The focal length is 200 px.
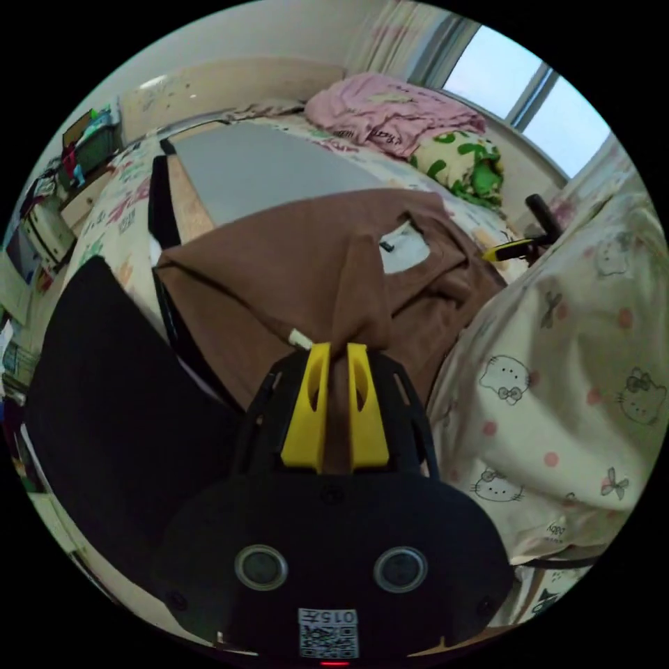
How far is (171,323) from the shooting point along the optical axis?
25.8 cm

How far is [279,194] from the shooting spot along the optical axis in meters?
0.411

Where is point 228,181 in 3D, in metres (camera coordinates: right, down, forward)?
(-0.317, -0.467, 0.406)

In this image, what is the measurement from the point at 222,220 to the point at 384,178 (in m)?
0.640

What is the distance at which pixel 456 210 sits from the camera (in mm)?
697

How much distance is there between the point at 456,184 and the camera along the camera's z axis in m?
0.775

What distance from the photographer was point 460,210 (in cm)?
72.6

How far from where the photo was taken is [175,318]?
261 mm

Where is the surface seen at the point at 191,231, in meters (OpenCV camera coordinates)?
(-0.329, -0.249, 0.329)

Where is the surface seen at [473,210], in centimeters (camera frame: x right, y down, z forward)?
(79.9, -75.8, 82.0)

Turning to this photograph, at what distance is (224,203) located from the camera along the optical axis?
36.9 cm

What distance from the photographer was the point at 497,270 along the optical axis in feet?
1.903

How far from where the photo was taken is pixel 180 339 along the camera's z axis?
0.833 ft
